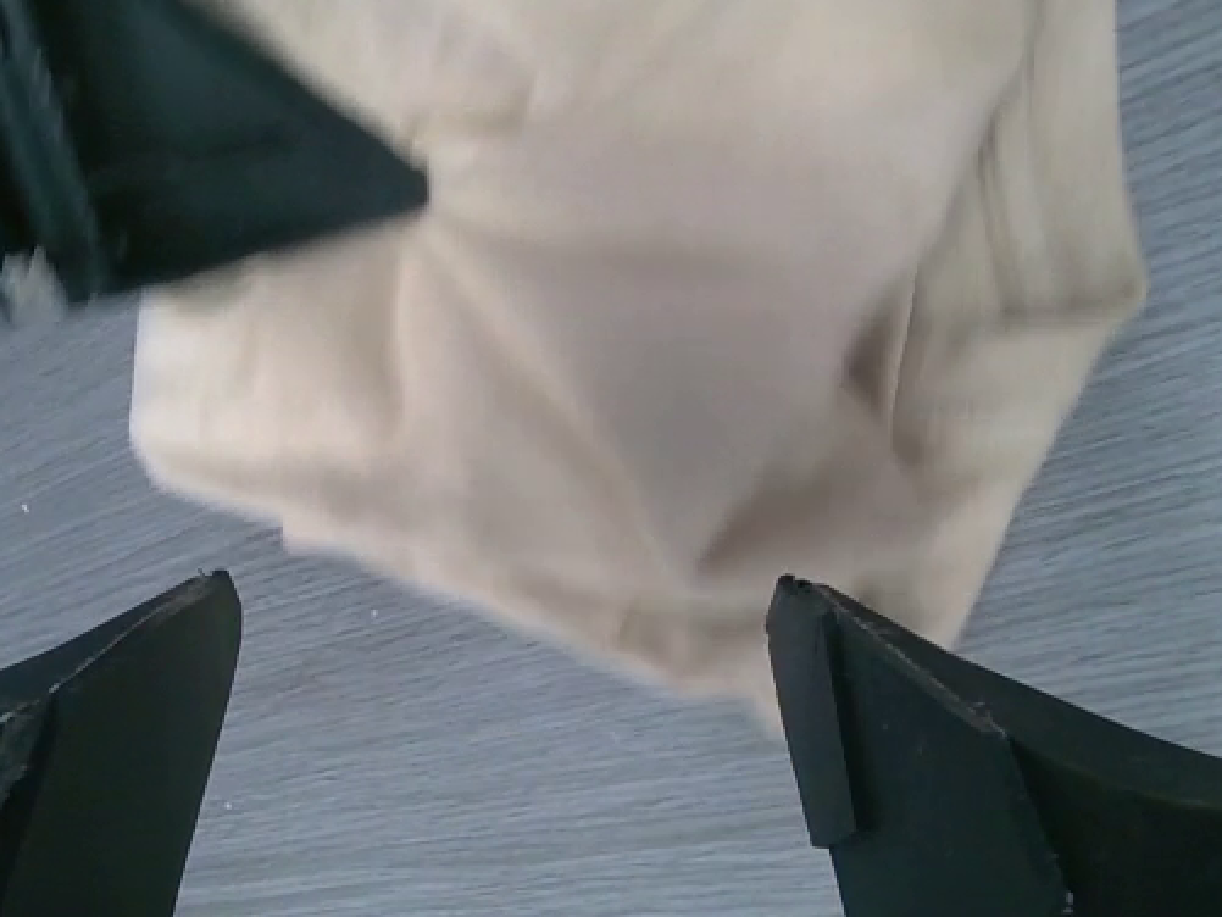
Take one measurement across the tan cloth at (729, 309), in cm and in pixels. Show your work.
Physical span ≈ 23.6 cm
Edge pixels: (147, 309), (1132, 309)
Span in the image = 1132 - 147 = 985 px
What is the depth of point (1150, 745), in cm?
8.5
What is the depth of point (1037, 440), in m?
0.193
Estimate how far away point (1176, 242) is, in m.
0.180
